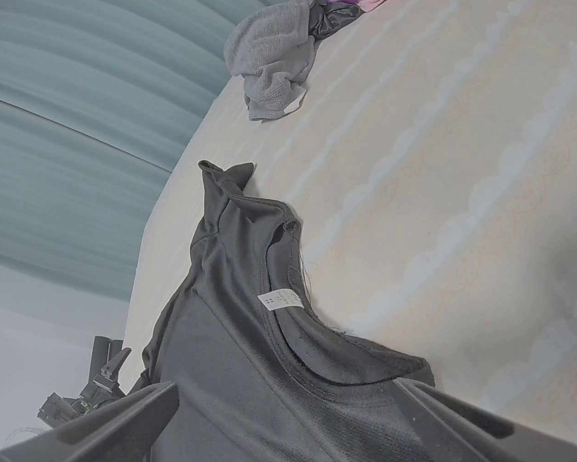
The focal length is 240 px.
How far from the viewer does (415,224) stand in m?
0.14

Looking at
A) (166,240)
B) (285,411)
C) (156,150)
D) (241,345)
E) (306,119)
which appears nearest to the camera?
(285,411)

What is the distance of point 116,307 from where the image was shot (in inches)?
80.96

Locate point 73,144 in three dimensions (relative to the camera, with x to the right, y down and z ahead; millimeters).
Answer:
(-1378, -623, 1175)

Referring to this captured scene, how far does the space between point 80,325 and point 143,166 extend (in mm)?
1668

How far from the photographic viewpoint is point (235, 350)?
0.21m

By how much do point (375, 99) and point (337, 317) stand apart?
0.20 meters

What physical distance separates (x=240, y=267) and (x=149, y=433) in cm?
20.5

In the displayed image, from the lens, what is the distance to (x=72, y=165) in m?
1.25

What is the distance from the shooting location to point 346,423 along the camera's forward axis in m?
0.11

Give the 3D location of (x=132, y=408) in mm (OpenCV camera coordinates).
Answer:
(-50, 55, 53)

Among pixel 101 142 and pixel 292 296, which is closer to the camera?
pixel 292 296

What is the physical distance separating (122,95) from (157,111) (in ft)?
0.77

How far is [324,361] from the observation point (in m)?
0.13

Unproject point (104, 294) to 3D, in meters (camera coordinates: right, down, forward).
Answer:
(-1.961, 0.609, 2.037)

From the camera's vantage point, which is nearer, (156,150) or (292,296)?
(292,296)

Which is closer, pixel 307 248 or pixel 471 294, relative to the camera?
pixel 471 294

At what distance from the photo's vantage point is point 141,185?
1534 millimetres

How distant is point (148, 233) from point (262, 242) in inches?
44.78

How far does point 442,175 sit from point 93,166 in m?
1.90

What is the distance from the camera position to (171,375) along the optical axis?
0.30 meters

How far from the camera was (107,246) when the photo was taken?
1750mm

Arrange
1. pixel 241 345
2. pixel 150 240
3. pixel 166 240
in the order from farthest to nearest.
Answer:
pixel 150 240
pixel 166 240
pixel 241 345
